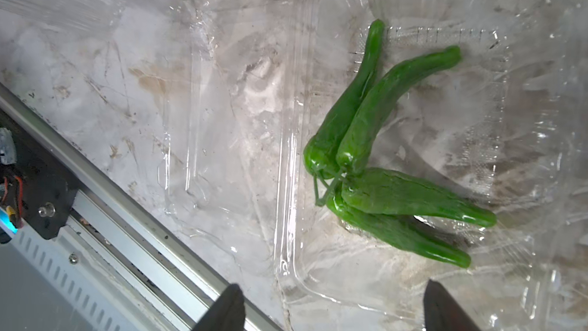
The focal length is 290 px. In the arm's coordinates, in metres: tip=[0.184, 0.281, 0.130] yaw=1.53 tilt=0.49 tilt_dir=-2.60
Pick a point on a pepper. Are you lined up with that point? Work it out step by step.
Pepper: at (413, 69)
Where the gripper would land: (374, 219)
Gap right in the image ≈ 0.020 m
Gap up in the image ≈ 0.084 m
Image right, in the arm's axes = (cos(yaw), sin(yaw)) = (cos(1.53), sin(1.53)) = (0.041, 0.999)
Image up, in the arm's axes = (-sin(yaw), cos(yaw)) = (-0.999, 0.041)
Move = gap right × image right + gap up × image up = 0.020 × (0.041, 0.999) + 0.084 × (-0.999, 0.041) = (-0.083, 0.023) m
Target = tip + move = (0.184, 0.281) + (-0.083, 0.023) = (0.101, 0.304) m
Length of the move = √((-0.083)² + 0.023²) = 0.086 m
Lined up (within 0.02 m)? 0.086 ≥ 0.02, so no
